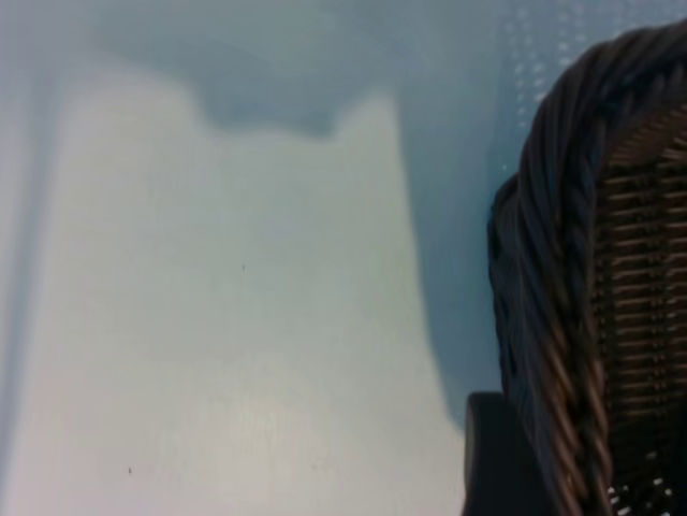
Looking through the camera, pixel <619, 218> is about 21 centimeters away.
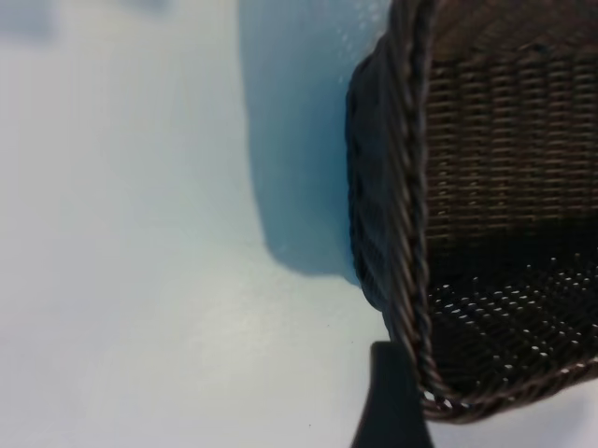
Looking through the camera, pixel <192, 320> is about 24 centimeters away.
